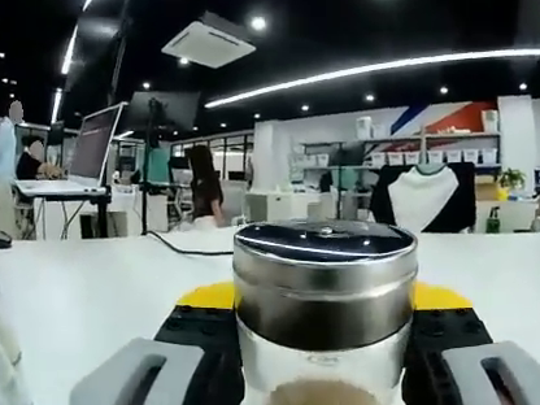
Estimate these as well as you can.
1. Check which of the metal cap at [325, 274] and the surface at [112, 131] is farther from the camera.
the surface at [112, 131]
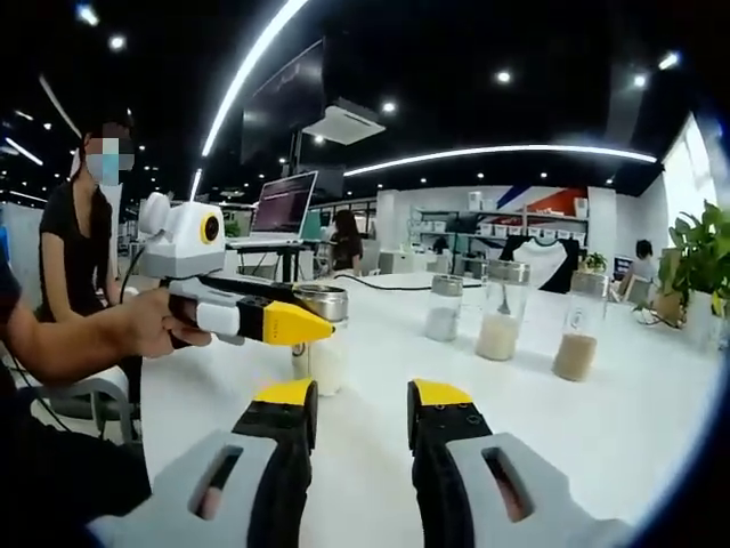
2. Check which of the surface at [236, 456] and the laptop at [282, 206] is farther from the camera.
the laptop at [282, 206]
